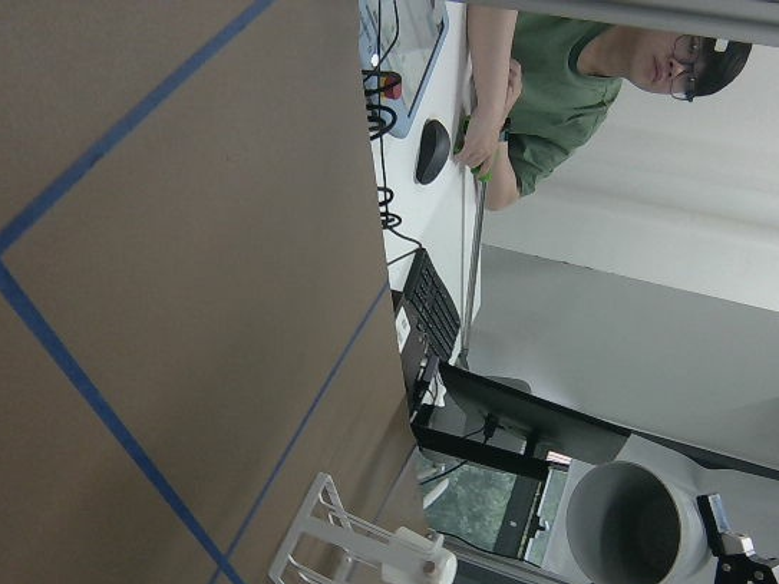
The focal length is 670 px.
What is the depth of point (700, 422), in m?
2.812
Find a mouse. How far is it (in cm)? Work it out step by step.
Pixel: (433, 139)
Edges: (429, 182), (438, 122)
Apparent size = √((438 - 429)² + (182 - 122)²) = 61 px
Real size ≈ 9.9 cm
Depth = focal length × real size / apparent size = 670 × 9.9 / 61 = 108.7 cm
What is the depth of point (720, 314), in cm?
231.6
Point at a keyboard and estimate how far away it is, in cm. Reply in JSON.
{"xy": [425, 287], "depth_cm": 130.0}
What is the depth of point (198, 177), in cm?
46.1
